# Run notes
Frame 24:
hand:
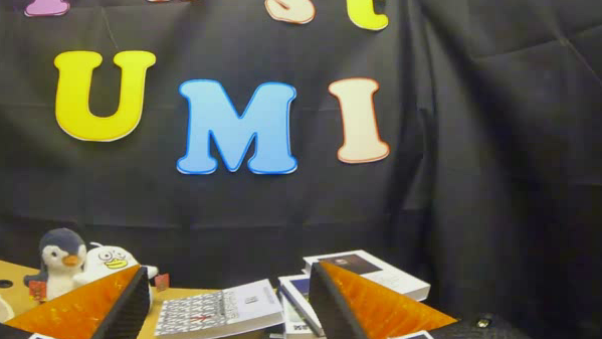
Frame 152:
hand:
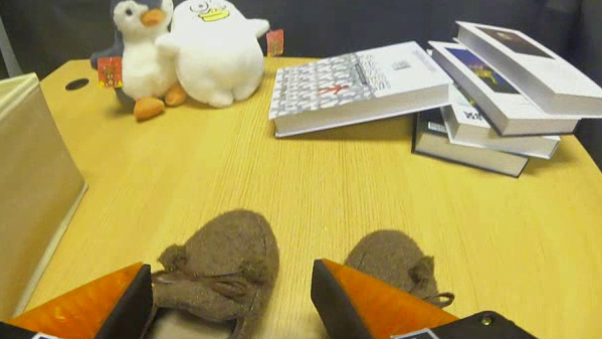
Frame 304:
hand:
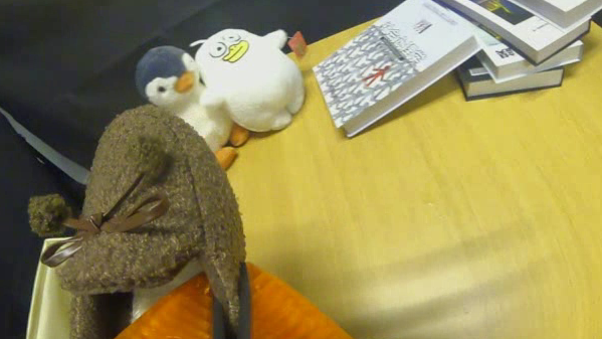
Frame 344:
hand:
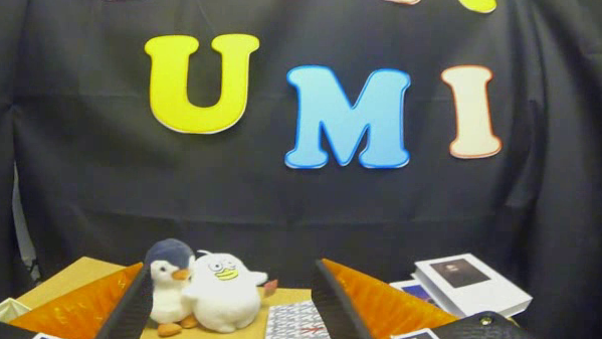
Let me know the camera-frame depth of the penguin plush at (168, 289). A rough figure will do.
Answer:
About 0.57 m
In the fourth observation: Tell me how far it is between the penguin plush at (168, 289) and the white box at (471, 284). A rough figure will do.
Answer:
About 0.62 m
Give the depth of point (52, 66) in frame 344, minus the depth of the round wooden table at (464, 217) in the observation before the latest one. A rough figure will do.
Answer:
0.45 m
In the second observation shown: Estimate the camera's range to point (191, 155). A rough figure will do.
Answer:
About 0.42 m
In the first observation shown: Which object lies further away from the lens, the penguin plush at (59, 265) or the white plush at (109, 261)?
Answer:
The white plush
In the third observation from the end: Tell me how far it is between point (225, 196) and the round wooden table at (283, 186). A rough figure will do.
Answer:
About 0.07 m
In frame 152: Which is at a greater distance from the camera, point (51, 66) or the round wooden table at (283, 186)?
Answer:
Point (51, 66)
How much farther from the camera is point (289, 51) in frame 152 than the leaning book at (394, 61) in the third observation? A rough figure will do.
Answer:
0.34 m
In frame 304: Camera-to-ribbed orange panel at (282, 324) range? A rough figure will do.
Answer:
About 0.10 m
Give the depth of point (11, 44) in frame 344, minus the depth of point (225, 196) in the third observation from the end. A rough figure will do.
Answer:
0.36 m
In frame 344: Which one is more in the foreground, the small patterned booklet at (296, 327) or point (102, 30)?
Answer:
The small patterned booklet at (296, 327)
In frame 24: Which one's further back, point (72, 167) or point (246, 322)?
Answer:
Point (72, 167)
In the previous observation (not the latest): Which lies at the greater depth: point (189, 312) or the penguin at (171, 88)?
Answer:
The penguin at (171, 88)
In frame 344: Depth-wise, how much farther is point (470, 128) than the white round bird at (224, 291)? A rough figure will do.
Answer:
About 0.34 m
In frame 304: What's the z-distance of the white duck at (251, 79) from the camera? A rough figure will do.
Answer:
About 0.48 m
